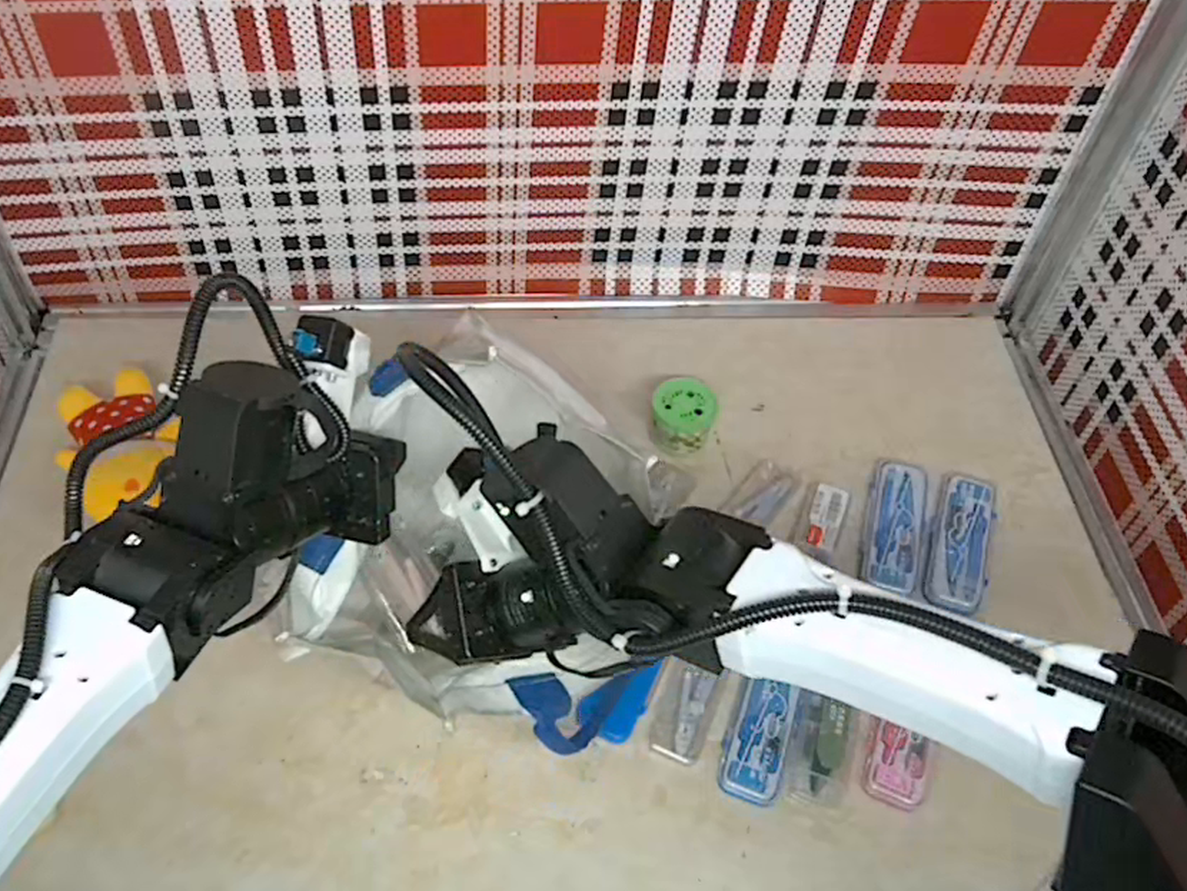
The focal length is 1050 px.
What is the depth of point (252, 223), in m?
1.20
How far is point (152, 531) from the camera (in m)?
0.56
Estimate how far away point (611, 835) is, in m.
0.86
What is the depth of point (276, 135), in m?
1.10
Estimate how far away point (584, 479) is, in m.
0.62
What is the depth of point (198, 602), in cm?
54.4
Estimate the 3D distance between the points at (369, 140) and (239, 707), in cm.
58.6
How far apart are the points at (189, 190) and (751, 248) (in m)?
0.65
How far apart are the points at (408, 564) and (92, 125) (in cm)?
60.9
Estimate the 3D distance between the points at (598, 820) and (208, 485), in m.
0.48
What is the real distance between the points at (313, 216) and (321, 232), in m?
0.03
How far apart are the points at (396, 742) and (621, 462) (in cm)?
34.7
